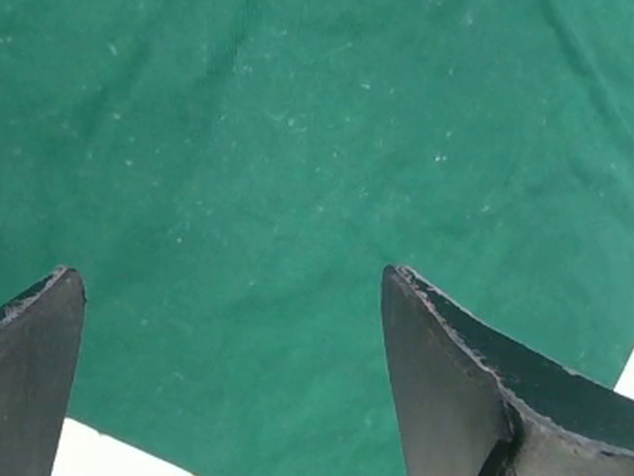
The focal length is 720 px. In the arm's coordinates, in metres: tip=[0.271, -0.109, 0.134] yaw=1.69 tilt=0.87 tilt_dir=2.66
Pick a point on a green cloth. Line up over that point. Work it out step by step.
Green cloth: at (13, 19)
Where the gripper would land: (44, 180)
Error right in the picture ≈ -0.009 m
Error up in the picture ≈ 0.054 m
Picture right, in the arm's axes = (cos(yaw), sin(yaw)) = (cos(1.69), sin(1.69)) = (-0.119, 0.993)
Picture up, in the arm's axes = (-sin(yaw), cos(yaw)) = (-0.993, -0.119)
Move = error right × picture right + error up × picture up = -0.009 × (-0.119, 0.993) + 0.054 × (-0.993, -0.119) = (-0.053, -0.015) m
Target = tip + move = (0.271, -0.109) + (-0.053, -0.015) = (0.218, -0.124) m
Distance to move = √((-0.053)² + (-0.015)²) = 0.055 m
Already lined up (within 0.02 m)? 0.055 ≥ 0.02, so no
